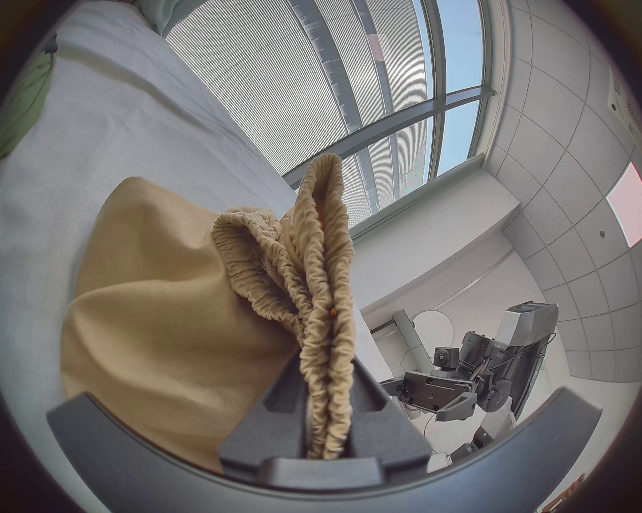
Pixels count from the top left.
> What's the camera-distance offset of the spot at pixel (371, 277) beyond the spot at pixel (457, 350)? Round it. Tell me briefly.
Just about 177 centimeters.
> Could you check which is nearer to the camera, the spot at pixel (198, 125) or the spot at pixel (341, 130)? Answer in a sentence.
It's the spot at pixel (198, 125).
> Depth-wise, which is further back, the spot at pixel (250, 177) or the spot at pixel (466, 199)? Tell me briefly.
the spot at pixel (466, 199)
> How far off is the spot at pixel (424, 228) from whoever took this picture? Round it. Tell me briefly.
187 centimeters from the camera.
